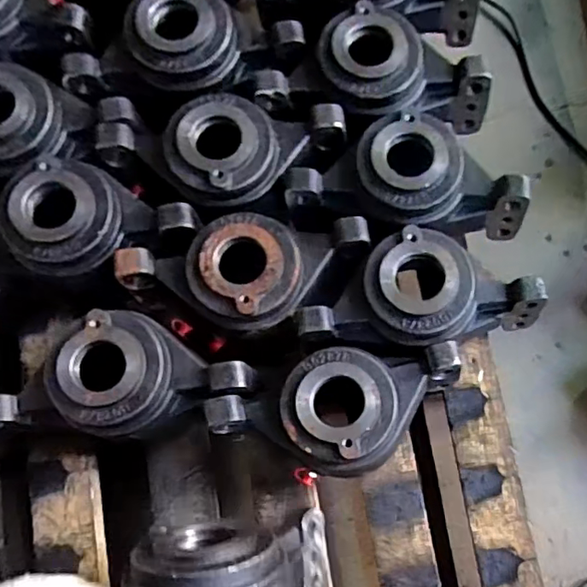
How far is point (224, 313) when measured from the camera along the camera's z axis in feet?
1.705

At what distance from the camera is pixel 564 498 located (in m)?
0.562

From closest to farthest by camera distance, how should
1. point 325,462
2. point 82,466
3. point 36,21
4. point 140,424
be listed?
point 325,462 → point 140,424 → point 82,466 → point 36,21

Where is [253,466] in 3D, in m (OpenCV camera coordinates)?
(-0.039, 0.179, 0.567)

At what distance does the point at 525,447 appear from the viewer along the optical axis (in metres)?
0.594

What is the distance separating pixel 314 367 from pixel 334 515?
23.1cm

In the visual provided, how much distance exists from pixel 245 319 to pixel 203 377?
0.202 feet

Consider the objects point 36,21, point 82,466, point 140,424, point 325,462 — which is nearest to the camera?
point 325,462

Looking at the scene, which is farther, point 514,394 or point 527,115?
point 527,115

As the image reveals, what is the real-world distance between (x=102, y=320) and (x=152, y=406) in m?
0.083

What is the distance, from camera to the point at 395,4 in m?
0.636

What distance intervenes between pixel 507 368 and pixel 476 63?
0.313 meters

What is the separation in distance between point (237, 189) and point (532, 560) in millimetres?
443

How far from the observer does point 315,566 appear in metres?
0.469

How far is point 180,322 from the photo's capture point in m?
0.583

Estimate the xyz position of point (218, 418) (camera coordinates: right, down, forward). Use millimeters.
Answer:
(-61, 110, 491)

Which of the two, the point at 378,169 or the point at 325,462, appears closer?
the point at 325,462

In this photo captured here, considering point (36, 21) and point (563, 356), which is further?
point (36, 21)

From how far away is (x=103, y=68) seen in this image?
65.3 cm

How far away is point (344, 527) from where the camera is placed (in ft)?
1.974

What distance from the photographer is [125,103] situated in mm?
633

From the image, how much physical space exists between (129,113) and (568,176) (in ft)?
1.620

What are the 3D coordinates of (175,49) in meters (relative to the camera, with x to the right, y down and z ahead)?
(-0.095, -0.209, 0.627)
